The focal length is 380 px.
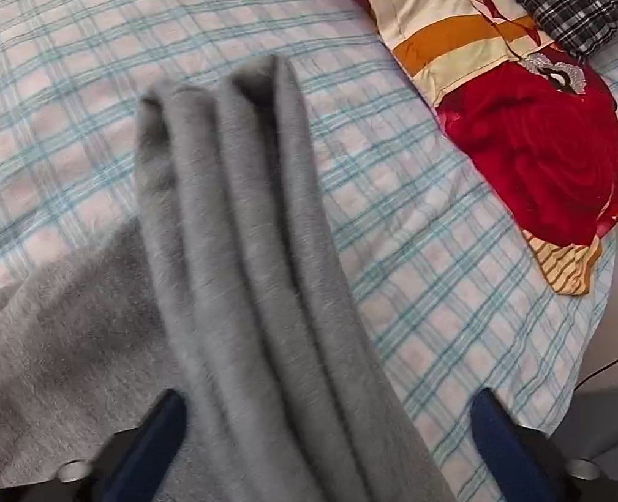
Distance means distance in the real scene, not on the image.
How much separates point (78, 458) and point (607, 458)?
3.838 ft

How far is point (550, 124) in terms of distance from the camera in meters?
0.283

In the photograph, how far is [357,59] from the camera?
28.8 cm

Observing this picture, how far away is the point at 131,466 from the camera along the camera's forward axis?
0.070 meters

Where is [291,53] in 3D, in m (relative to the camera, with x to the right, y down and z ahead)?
(-0.014, -0.150, 0.259)

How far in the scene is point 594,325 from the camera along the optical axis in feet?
1.020

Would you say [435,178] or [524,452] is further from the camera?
[435,178]

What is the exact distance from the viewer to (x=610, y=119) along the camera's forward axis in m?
0.360

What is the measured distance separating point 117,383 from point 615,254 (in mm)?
978

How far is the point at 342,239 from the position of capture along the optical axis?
22.4 centimetres

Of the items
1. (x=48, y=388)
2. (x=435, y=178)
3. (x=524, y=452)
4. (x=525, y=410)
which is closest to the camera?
(x=524, y=452)

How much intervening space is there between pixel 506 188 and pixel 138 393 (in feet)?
0.993

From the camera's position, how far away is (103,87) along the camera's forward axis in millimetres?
188

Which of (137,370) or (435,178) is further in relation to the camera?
(435,178)

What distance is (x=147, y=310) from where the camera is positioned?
151mm

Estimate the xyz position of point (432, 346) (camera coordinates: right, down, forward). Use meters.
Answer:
(0.074, 0.056, 0.212)

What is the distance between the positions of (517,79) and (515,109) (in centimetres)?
4.1
